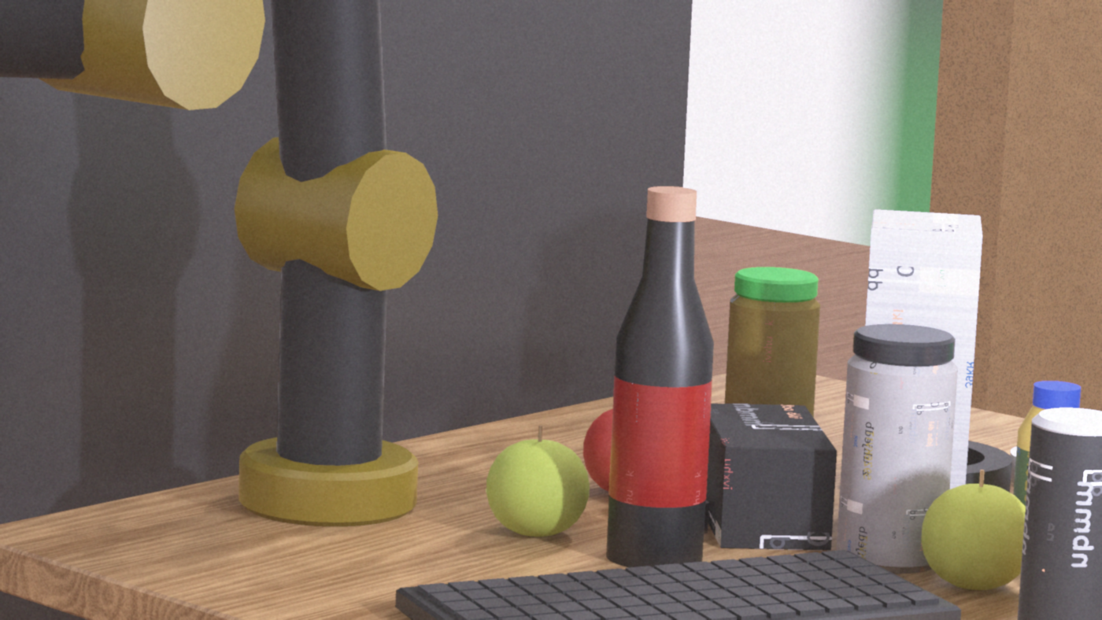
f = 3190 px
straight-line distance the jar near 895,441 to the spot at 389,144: 0.6 metres
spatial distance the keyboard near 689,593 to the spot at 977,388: 3.4 metres
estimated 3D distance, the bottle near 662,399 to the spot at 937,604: 0.2 metres
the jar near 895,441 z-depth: 1.9 metres
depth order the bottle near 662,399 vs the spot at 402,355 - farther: The spot at 402,355
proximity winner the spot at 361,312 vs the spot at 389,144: The spot at 361,312
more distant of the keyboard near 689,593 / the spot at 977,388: The spot at 977,388
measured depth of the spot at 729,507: 2.0 metres
